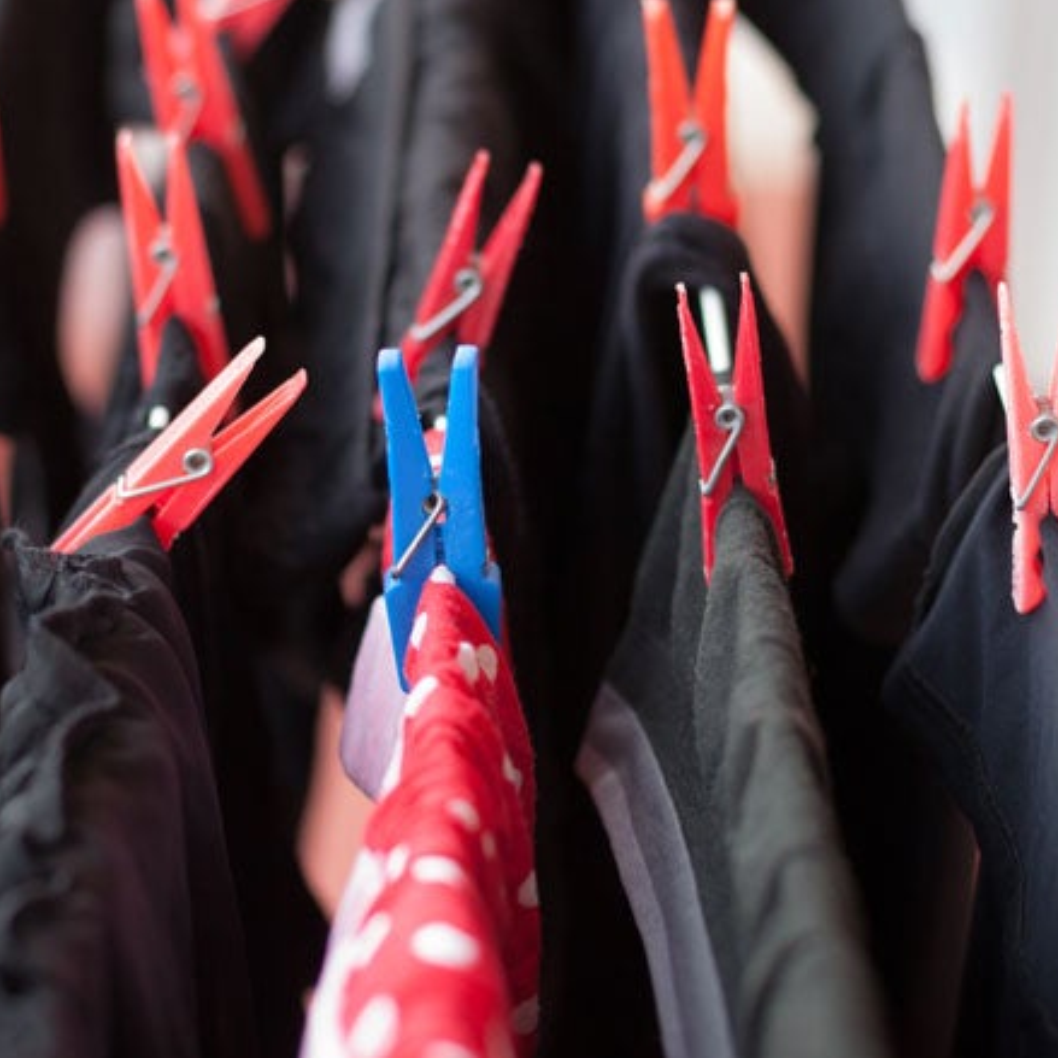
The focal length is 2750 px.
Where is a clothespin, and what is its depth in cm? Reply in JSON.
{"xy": [437, 500], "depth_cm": 57.6}
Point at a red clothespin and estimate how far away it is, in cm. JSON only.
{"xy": [1042, 447], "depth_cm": 57.1}
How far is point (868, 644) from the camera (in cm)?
73.0
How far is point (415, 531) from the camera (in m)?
0.581
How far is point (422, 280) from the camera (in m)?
0.678
